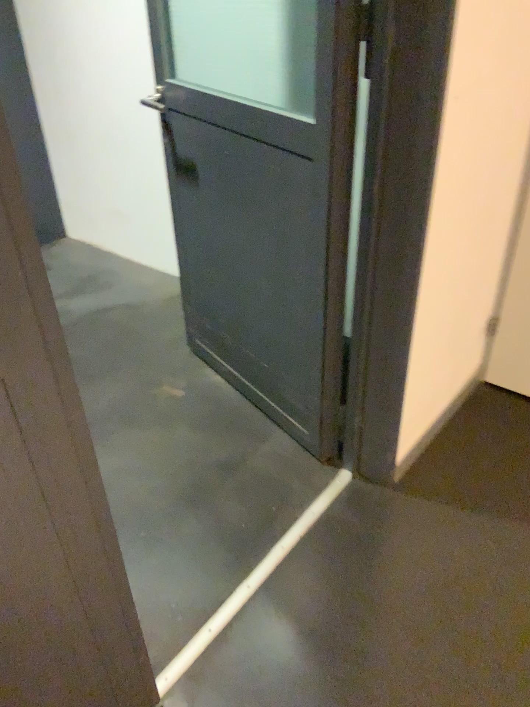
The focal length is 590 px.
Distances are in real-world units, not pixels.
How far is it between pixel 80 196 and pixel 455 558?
8.75 feet

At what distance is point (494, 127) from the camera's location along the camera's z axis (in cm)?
151

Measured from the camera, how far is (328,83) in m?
1.27

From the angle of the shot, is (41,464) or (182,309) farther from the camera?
(182,309)

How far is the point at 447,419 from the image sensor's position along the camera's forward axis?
2.06 metres

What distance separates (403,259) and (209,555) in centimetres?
95

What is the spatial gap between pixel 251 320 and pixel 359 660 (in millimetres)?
1032

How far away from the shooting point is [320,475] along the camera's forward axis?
73.1 inches

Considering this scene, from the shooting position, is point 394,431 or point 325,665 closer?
point 325,665

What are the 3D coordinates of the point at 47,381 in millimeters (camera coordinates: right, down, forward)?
(-285, 46, 779)

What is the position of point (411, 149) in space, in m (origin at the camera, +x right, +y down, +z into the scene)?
(0.31, -0.42, 1.26)

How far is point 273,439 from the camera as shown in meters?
2.01

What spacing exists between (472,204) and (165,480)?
1213mm

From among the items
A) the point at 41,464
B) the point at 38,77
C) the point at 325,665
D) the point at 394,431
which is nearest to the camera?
the point at 41,464

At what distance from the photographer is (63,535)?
91 cm

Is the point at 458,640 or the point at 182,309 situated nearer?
the point at 458,640

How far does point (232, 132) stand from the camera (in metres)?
1.66

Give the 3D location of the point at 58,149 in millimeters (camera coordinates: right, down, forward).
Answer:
(-1113, -1063, 3201)

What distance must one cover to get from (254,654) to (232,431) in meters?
0.79

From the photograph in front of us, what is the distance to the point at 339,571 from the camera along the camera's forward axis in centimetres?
158

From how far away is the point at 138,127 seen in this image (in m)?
2.74

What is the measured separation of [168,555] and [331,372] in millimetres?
680

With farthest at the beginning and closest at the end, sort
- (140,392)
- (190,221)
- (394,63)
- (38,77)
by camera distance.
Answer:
(38,77) > (140,392) > (190,221) > (394,63)
